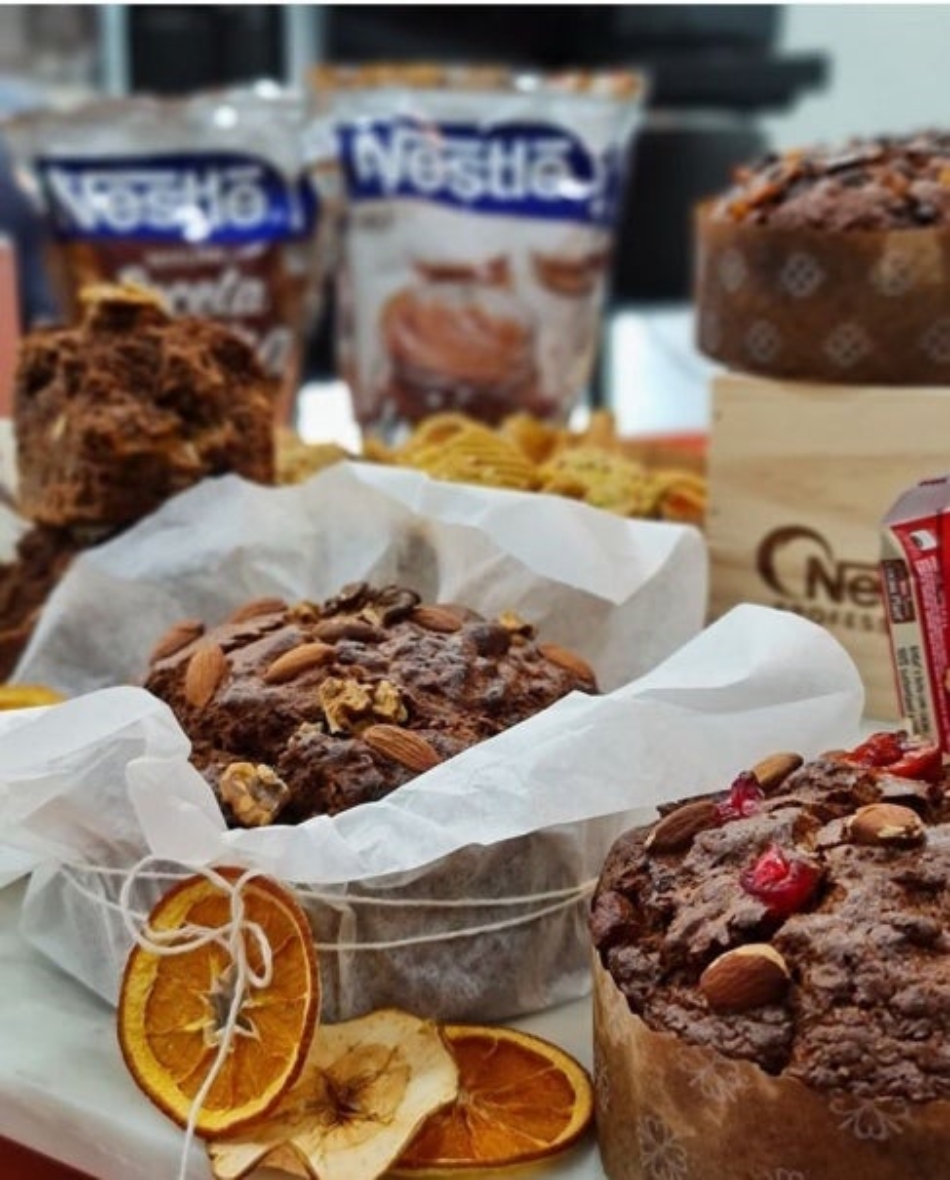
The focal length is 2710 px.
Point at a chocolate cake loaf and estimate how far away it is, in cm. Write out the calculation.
Position in the image: (348, 697)
Edge pixels: (180, 720), (586, 666)
Apparent span = √((586 − 180)² + (720 − 666)²) = 410 px
Real span ≈ 11.6 cm
Depth = focal length × real span / apparent span = 2710 × 11.6 / 410 = 76.7 cm
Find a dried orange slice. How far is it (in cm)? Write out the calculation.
Position in the image: (205, 999)
Edge pixels: (196, 1130), (240, 870)
Apparent span = √((240 − 196)² + (1130 − 870)²) = 264 px
Real span ≈ 6.7 cm
Depth = focal length × real span / apparent span = 2710 × 6.7 / 264 = 68.8 cm
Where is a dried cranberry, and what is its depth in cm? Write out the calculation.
Position in the image: (781, 882)
Edge pixels: (742, 872), (816, 888)
Apparent span = √((816 − 742)² + (888 − 872)²) = 76 px
Real span ≈ 1.8 cm
Depth = focal length × real span / apparent span = 2710 × 1.8 / 76 = 64.2 cm
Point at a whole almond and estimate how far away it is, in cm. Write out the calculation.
Position in the image: (746, 978)
Edge pixels: (701, 991), (787, 966)
Apparent span = √((787 − 701)² + (991 − 966)²) = 90 px
Real span ≈ 2.1 cm
Depth = focal length × real span / apparent span = 2710 × 2.1 / 90 = 63.2 cm
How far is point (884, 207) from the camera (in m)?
0.934
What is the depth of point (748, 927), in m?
0.639
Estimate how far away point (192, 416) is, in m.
0.963
